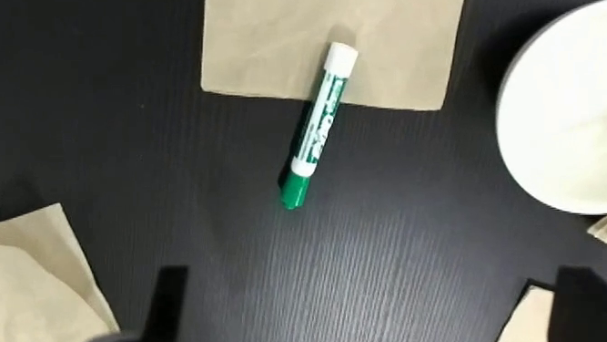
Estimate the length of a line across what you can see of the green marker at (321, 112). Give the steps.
Physical size ≈ 12.2 cm
Edge pixels: (289, 209), (345, 44)
Size in pixels = √((345 - 289)² + (209 - 44)²) = 174 px
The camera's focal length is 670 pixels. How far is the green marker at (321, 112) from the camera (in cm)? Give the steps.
Distance = focal length · physical size / size in pixels = 670 · 12.2 / 174 = 47.0 cm
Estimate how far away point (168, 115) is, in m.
0.470
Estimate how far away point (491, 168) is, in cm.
47.2
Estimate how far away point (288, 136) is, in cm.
47.0
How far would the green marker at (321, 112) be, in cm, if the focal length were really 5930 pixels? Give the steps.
Distance = focal length · physical size / size in pixels = 5930 · 12.2 / 174 = 415.8 cm
